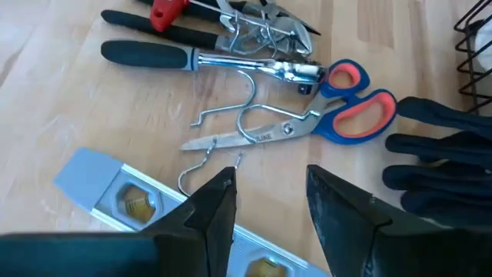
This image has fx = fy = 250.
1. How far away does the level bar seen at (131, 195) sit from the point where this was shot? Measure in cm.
roughly 17.9 cm
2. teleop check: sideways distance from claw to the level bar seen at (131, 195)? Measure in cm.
9.3 cm left
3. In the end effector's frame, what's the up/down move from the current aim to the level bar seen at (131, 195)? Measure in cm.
4.7 cm down
